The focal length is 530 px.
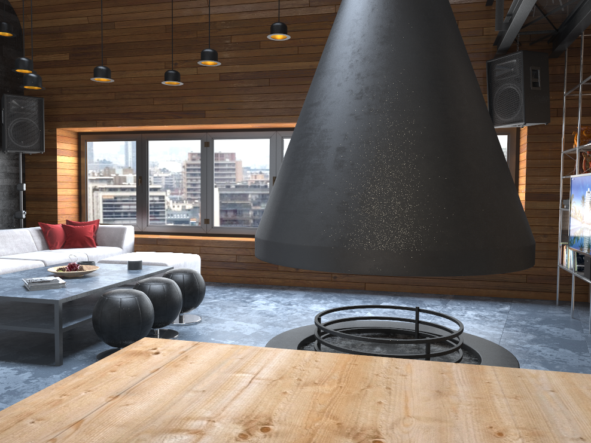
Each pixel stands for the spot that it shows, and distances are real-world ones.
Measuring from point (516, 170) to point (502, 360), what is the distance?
14.5ft

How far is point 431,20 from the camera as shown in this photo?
2.06 metres

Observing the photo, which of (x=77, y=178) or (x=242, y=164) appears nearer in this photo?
(x=242, y=164)

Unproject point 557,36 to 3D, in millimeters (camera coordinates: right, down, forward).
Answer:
(2642, -1868, 5352)

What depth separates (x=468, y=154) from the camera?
6.33 ft

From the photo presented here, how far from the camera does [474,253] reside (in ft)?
5.95

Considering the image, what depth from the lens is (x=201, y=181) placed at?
7.10 meters

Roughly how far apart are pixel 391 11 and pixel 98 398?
5.66 ft

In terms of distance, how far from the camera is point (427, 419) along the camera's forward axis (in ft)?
3.13

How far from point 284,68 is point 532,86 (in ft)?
8.96

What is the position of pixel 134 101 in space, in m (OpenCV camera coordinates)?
(-2.06, -1.54, 6.76)

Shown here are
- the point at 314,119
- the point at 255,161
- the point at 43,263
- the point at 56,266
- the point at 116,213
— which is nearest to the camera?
the point at 314,119

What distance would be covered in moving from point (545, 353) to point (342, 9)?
2.88 metres

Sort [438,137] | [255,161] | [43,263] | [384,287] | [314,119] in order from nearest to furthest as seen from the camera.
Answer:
1. [438,137]
2. [314,119]
3. [43,263]
4. [384,287]
5. [255,161]

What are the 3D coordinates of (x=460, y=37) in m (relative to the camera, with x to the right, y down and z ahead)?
(0.67, -0.75, 2.16)

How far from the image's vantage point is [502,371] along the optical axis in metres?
1.22

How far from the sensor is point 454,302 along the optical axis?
5.52 metres

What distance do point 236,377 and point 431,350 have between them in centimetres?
158

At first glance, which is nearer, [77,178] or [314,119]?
[314,119]

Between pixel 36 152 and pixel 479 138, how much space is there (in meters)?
6.25

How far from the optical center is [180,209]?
7201 mm

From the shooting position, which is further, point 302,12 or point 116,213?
point 116,213

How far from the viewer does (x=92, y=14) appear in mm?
6770
